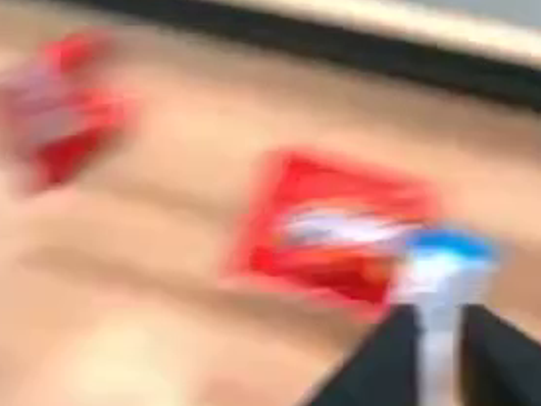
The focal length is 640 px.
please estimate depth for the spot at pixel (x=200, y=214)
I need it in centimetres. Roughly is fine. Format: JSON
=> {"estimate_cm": 34}
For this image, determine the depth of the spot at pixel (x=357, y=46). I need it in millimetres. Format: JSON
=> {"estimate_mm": 322}
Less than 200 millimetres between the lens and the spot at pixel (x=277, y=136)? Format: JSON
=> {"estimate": false}
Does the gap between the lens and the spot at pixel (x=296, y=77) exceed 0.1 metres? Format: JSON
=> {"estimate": true}
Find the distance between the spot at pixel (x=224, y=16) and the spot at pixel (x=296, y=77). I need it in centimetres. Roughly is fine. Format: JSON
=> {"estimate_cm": 5}
